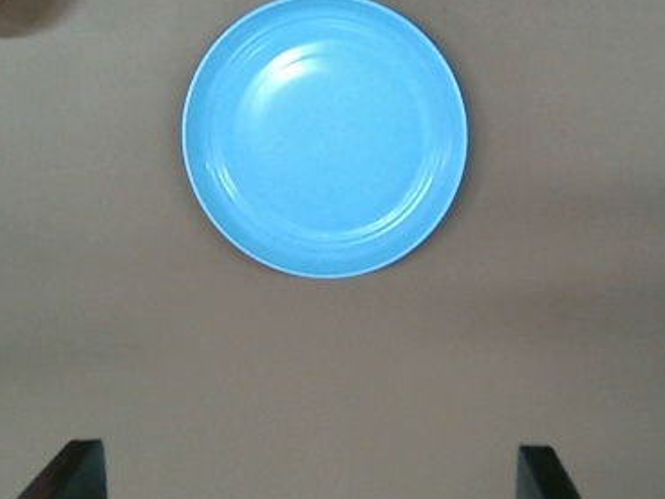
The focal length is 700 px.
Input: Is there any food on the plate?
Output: No, the plate is empty.
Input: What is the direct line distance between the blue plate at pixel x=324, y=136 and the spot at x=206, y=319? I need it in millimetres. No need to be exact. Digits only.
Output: 169
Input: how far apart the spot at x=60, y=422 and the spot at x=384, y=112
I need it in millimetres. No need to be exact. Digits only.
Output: 358
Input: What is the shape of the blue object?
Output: The blue object is round.
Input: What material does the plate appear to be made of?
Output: Apparently plastic.
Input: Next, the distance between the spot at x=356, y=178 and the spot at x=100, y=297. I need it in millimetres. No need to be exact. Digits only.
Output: 220
